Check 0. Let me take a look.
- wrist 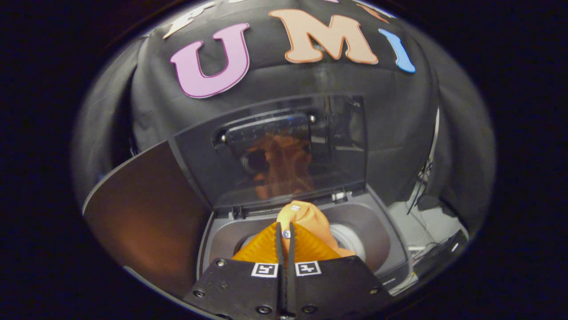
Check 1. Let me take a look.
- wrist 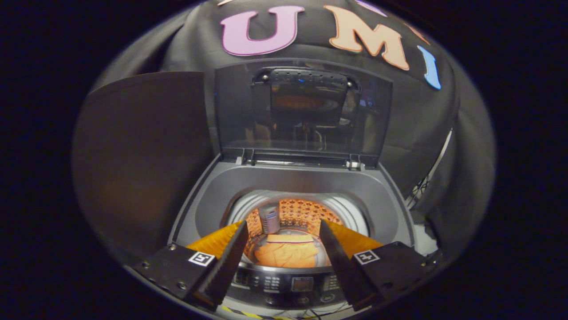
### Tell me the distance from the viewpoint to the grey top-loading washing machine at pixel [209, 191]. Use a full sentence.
In this image, the depth of the grey top-loading washing machine at pixel [209, 191] is roughly 0.238 m.

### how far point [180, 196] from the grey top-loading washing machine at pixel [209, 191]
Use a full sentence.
Going straight from point [180, 196] to the grey top-loading washing machine at pixel [209, 191] covers 0.057 m.

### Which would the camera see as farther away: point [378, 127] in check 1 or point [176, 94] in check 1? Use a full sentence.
Of point [378, 127] in check 1 and point [176, 94] in check 1, the camera is farther from point [378, 127] in check 1.

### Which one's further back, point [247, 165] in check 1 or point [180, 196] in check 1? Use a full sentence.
Checking point [247, 165] in check 1 against point [180, 196] in check 1, the farther from the camera turns out to be point [247, 165] in check 1.

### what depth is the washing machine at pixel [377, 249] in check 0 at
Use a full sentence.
The camera sees the washing machine at pixel [377, 249] in check 0 at a depth of 0.178 m.

